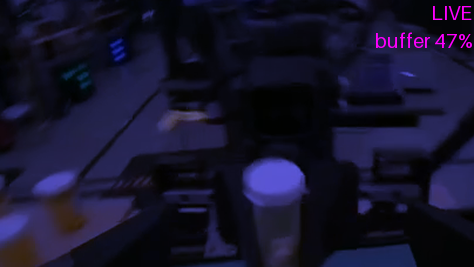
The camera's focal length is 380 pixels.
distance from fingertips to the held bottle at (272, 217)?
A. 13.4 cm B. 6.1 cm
B
